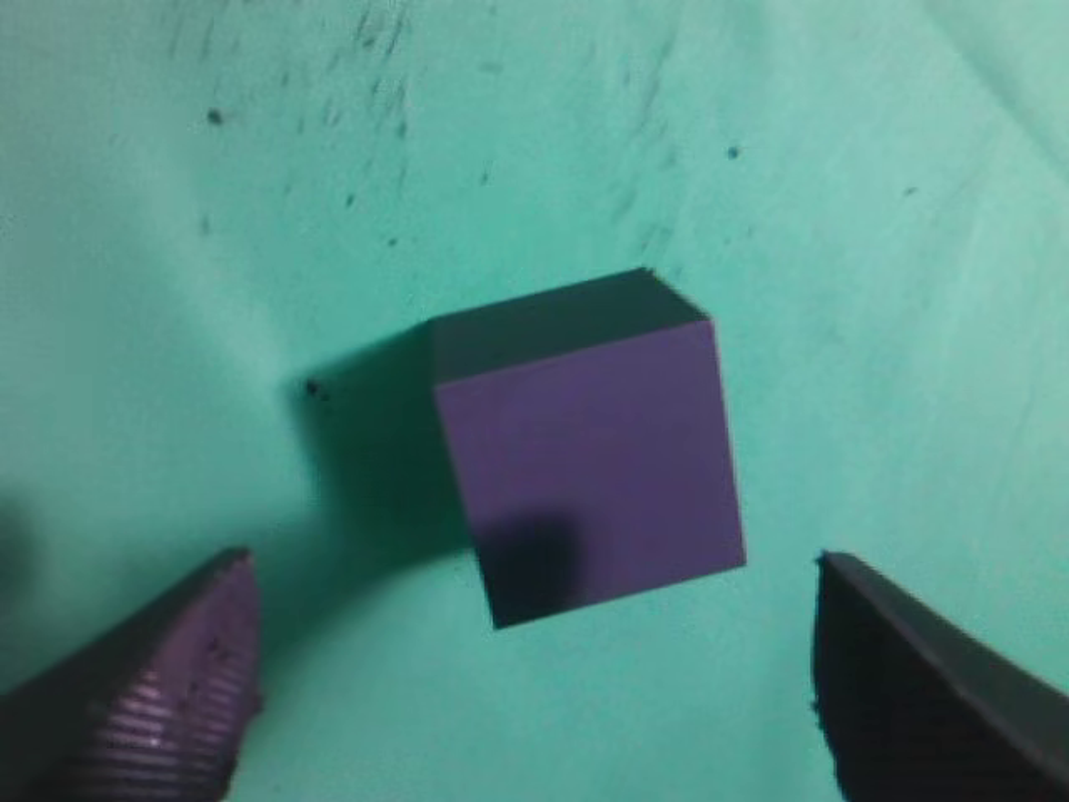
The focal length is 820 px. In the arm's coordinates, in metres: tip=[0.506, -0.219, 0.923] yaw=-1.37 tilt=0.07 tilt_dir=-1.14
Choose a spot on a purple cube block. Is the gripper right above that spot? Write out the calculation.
Purple cube block: pixel (588, 470)
Going straight down, the gripper lands at: (510, 402)
Offset right in the picture ≈ 0.016 m
Offset up in the picture ≈ -0.017 m
Picture right, in the arm's axes = (cos(yaw), sin(yaw)) = (cos(-1.37), sin(-1.37)) = (0.199, -0.980)
Picture up, in the arm's axes = (-sin(yaw), cos(yaw)) = (0.980, 0.199)
Move = offset right × picture right + offset up × picture up = 0.016 × (0.199, -0.980) + (-0.017) × (0.980, 0.199) = (-0.013, -0.019) m
New position = tip + move = (0.506, -0.219) + (-0.013, -0.019) = (0.493, -0.238) m
Length of the move = √((-0.013)² + (-0.019)²) = 0.023 m
Lined up (within 0.02 m)? 0.023 ≥ 0.02, so no
